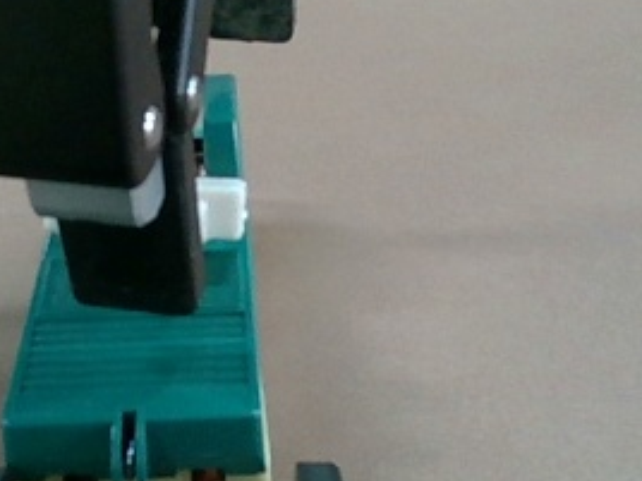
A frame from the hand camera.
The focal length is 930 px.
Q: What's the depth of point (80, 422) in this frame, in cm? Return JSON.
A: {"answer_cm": 14.8}
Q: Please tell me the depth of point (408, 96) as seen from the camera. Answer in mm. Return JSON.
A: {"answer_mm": 332}
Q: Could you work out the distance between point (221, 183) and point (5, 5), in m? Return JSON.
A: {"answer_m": 0.079}
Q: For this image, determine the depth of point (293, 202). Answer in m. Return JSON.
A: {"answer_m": 0.267}
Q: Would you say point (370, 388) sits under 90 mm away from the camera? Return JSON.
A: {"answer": false}
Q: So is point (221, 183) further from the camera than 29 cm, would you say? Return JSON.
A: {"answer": false}
